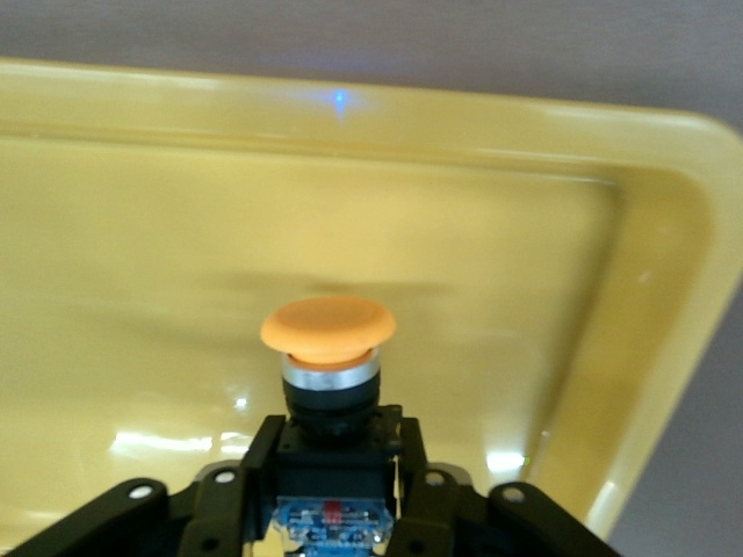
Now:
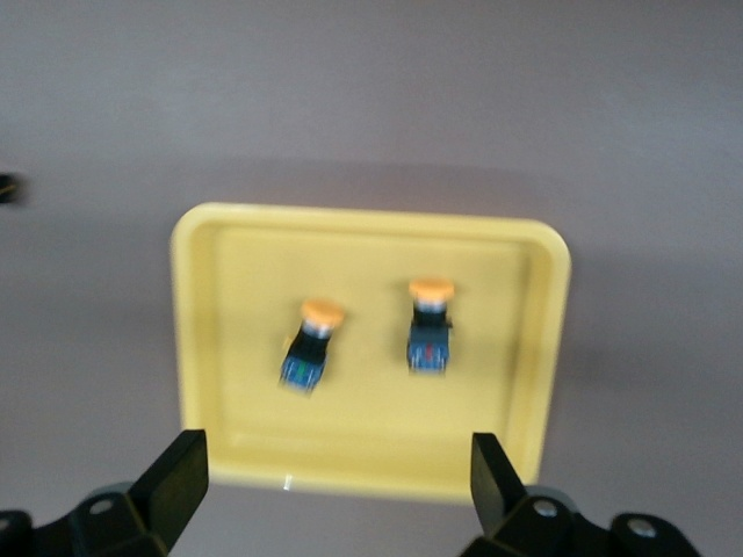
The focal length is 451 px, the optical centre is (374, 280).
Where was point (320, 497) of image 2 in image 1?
out of view
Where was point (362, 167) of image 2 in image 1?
out of view
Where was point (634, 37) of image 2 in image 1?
out of view
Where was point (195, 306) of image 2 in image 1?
out of view
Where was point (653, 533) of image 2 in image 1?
on the gripper
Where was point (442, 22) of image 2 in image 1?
out of view
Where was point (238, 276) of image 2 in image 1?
out of view
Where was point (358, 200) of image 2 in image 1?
[157, 27]
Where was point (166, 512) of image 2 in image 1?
on the gripper
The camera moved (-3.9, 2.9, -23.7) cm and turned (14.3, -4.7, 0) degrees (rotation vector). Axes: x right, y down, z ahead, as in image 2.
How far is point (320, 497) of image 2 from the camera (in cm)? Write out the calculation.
Match in image 1: out of view, so can't triangulate
Estimated depth ≈ 45.9 cm
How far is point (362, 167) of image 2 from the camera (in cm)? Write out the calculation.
Match in image 1: out of view, so can't triangulate
Estimated depth ≈ 38.3 cm
